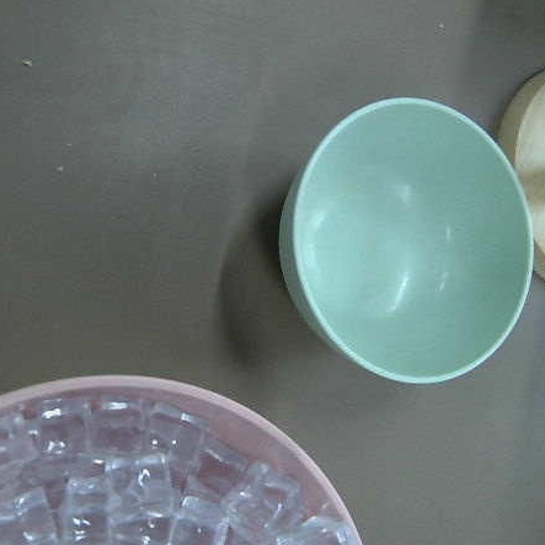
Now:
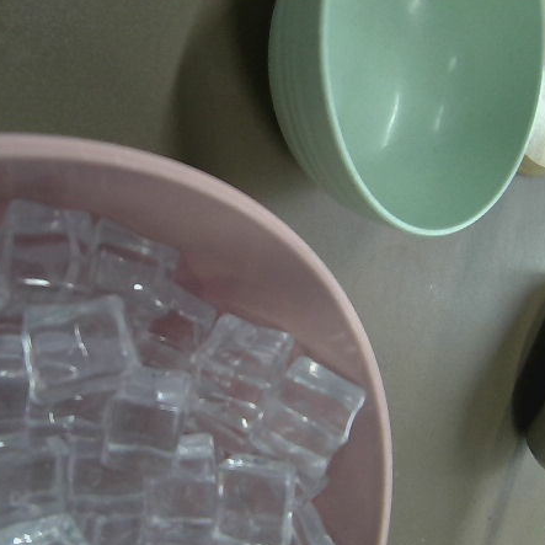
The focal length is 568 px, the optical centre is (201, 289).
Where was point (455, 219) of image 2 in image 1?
[465, 361]
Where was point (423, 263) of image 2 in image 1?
[479, 394]
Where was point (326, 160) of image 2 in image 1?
[320, 337]
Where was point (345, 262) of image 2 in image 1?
[390, 402]
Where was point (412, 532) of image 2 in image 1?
out of view
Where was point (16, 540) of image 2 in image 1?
out of view
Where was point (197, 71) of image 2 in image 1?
[232, 278]
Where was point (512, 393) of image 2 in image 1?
out of view
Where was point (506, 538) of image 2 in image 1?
out of view
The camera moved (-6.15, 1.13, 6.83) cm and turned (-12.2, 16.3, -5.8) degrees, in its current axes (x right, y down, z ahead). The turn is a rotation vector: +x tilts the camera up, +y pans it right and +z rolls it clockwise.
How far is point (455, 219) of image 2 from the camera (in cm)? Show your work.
Same point in image 1: (465, 361)
Lens distortion: small
Corrected for the turn = (465, 361) rotated by (12.2, -16.3, 5.8) degrees = (284, 254)
Parallax in x = 284 − 455 = -171 px
Pixels from centre = 284 − 201 = 83 px
Depth = (focal length × move right − pixels from centre × move ahead) ÷ parallax = (568 × (-6.15) − 83 × 6.83) ÷ (-171) = (-3493.2 − 566.89) ÷ (-171) = -4060.09 ÷ (-171) = 23.7 cm
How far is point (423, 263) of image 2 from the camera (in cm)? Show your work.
Same point in image 1: (479, 394)
Lens distortion: small
Corrected for the turn = (479, 394) rotated by (12.2, -16.3, 5.8) degrees = (291, 285)
Parallax in x = 291 − 423 = -132 px
Pixels from centre = 291 − 201 = 90 px
Depth = (focal length × move right − pixels from centre × move ahead) ÷ parallax = (568 × (-6.15) − 90 × 6.83) ÷ (-132) = (-3493.2 − 614.7) ÷ (-132) = -4107.9 ÷ (-132) = 31.1 cm
